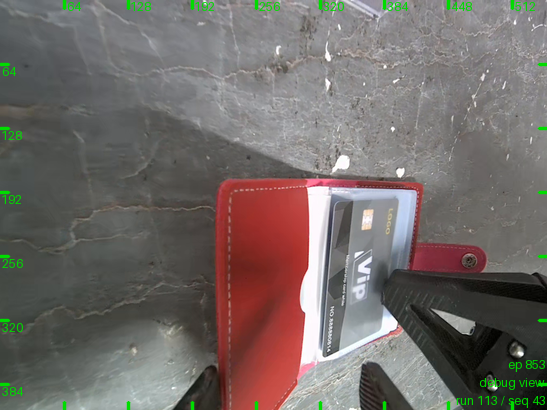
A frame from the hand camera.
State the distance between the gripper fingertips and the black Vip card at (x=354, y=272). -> approx 77 mm
